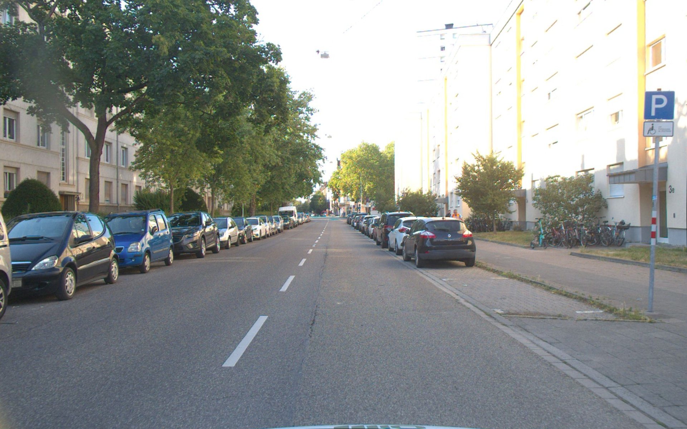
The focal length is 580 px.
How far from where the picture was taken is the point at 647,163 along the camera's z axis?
73.2 ft

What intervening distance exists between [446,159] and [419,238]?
43.4 metres

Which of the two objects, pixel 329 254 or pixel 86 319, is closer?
pixel 86 319

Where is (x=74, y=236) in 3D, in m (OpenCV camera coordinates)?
(-5.25, 0.47, 11.03)

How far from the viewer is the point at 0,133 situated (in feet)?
102

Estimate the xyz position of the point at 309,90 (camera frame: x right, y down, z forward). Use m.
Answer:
(-4.91, -14.20, 71.53)

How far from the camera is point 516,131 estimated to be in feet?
134

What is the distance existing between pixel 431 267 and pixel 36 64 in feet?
47.0

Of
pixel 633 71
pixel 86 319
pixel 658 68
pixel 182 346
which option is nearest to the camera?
pixel 182 346

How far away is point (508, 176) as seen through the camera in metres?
33.8

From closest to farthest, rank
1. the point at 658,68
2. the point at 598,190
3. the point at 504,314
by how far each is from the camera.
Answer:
the point at 504,314 → the point at 658,68 → the point at 598,190

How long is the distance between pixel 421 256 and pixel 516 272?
10.8 ft

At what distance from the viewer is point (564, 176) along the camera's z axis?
26308 mm

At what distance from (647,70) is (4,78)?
23.8 metres

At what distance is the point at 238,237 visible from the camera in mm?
29313

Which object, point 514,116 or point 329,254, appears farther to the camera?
point 514,116

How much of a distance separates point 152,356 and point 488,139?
45581mm

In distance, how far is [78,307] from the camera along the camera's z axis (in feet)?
31.4

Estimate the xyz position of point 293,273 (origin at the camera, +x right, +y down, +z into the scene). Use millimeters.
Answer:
(-1470, 1592, 15409)

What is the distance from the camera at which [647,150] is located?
22.3 meters

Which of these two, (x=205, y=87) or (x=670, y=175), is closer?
(x=205, y=87)

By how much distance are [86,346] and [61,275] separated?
13.1 ft

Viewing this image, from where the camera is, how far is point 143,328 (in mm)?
7771
